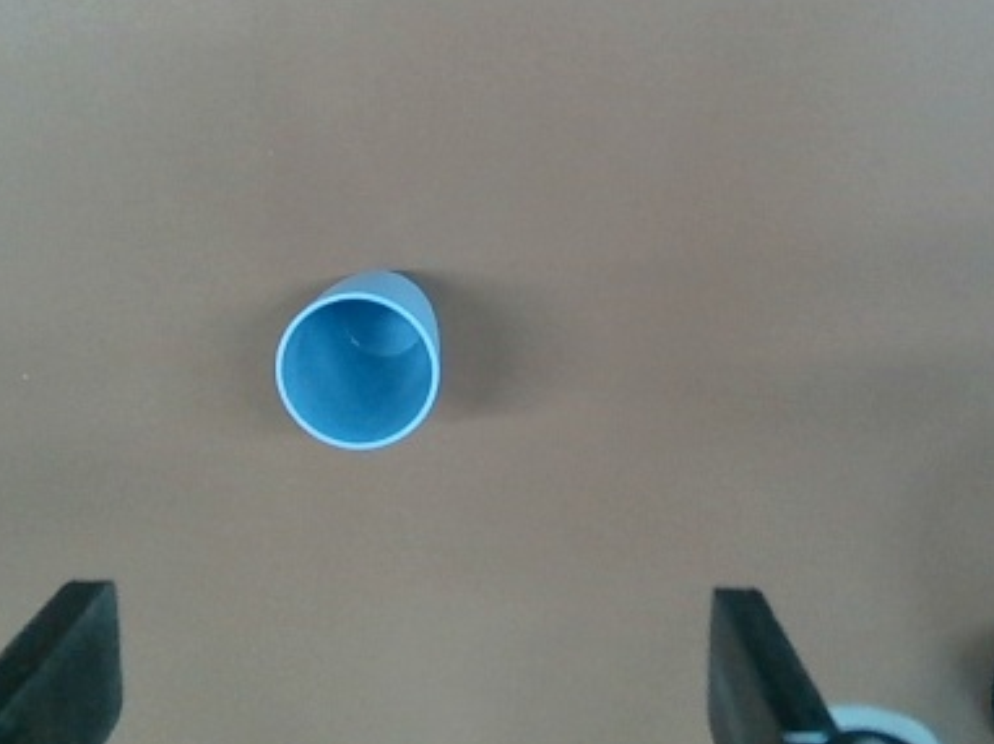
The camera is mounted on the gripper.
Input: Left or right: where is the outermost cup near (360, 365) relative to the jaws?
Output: Going by the photo, left.
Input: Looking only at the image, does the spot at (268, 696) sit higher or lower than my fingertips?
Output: The spot at (268, 696) is lower in the image.
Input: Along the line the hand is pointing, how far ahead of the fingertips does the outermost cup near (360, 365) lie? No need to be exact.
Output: Estimated 41 centimetres.
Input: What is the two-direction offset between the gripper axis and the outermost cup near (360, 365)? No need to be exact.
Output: Shift 6 centimetres left and 6 centimetres down.
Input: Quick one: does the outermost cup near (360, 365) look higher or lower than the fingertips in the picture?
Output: The outermost cup near (360, 365) is higher in the picture.
